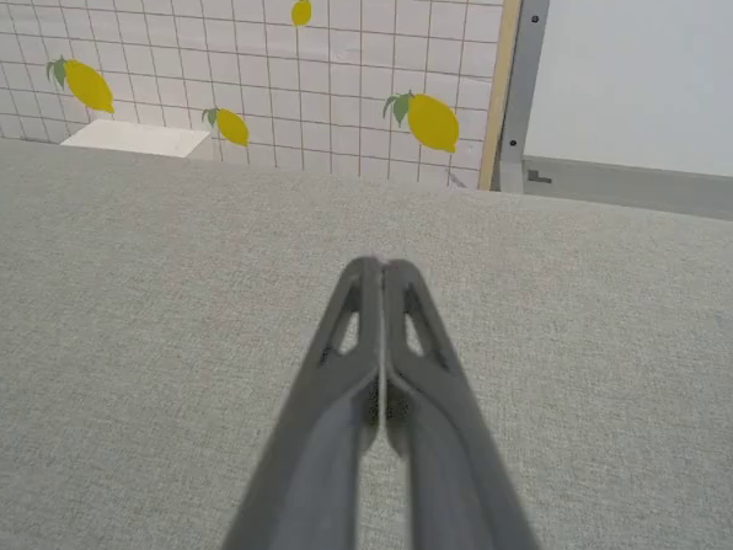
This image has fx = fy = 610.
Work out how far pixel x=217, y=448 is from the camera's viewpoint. 9.8 inches.
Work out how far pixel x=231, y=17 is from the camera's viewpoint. 32.9 inches.
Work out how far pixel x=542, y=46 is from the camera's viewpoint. 36.2 inches.
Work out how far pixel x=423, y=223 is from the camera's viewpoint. 15.0 inches.
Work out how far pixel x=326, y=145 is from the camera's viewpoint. 36.6 inches.
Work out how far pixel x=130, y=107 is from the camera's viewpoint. 38.0 inches.
